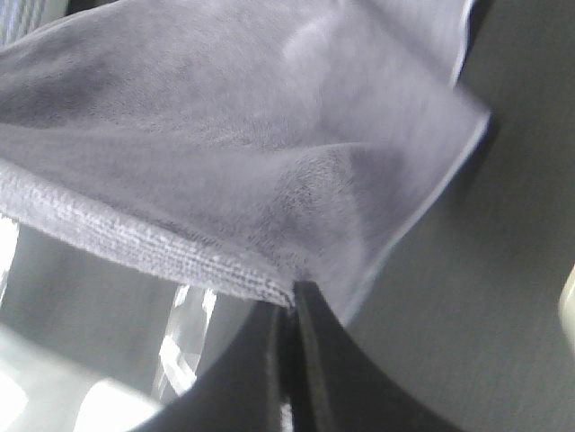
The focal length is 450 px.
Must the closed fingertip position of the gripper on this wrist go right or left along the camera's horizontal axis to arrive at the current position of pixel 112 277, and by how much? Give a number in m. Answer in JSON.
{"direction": "left", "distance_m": 0.183}

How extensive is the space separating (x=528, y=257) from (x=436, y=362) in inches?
4.15

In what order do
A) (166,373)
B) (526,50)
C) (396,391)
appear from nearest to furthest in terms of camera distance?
(396,391), (526,50), (166,373)

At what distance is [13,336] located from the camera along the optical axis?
1.736 feet

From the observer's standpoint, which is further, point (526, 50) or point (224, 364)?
point (526, 50)

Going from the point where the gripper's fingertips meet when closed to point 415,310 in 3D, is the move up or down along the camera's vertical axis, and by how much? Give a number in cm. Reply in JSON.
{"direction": "down", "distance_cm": 5.5}

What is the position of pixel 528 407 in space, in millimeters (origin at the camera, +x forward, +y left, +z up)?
(329, -175, -150)

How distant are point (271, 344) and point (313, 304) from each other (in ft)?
0.062

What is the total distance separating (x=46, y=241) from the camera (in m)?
0.506

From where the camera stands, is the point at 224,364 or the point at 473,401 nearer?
the point at 224,364

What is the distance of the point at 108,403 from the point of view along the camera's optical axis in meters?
0.477

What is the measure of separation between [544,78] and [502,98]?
2.9cm

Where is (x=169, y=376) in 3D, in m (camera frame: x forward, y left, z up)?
(0.446, 0.117, -0.173)

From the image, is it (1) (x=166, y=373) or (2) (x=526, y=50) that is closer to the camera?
(2) (x=526, y=50)

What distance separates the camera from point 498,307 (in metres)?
0.335

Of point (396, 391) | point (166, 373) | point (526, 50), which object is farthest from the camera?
point (166, 373)

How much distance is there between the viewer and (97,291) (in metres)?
0.479

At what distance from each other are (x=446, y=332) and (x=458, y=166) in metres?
0.128

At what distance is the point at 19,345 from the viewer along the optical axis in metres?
0.526

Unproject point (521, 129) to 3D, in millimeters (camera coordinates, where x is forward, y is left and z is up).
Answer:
(327, -169, 51)

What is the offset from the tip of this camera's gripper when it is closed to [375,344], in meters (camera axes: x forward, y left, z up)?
(0.249, -0.071, -0.086)

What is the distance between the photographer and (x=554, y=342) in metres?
0.322

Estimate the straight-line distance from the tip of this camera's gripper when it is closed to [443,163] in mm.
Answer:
255

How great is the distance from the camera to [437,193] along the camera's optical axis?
342 millimetres

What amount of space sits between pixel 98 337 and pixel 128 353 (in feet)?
0.137

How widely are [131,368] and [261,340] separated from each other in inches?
17.06

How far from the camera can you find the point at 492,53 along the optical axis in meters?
0.333
